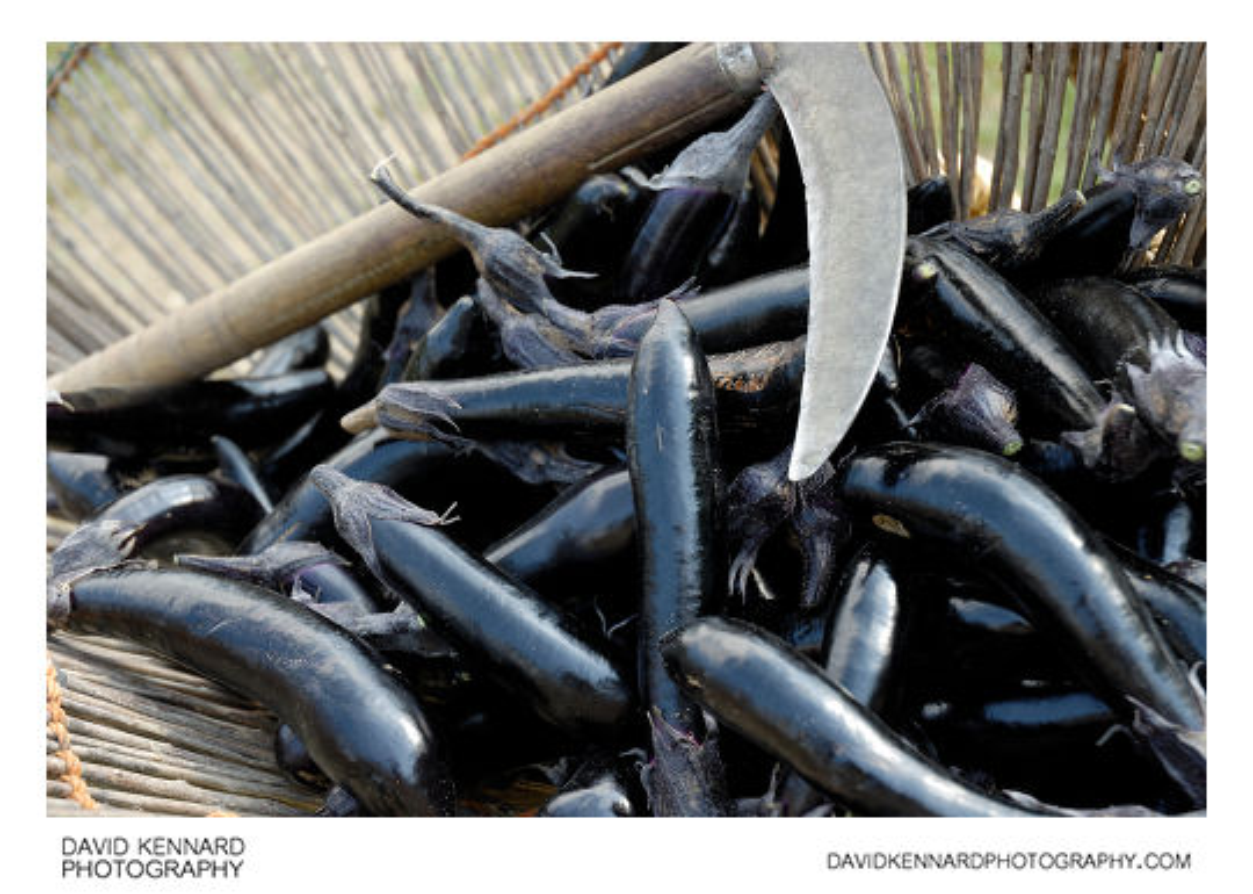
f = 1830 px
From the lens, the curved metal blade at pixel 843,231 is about 73 cm away.
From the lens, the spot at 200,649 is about 73 cm away.
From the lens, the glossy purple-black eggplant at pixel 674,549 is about 67 cm away.
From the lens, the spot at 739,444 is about 74 cm away.
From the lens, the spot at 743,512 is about 71 cm away.
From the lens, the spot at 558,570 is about 72 cm away.
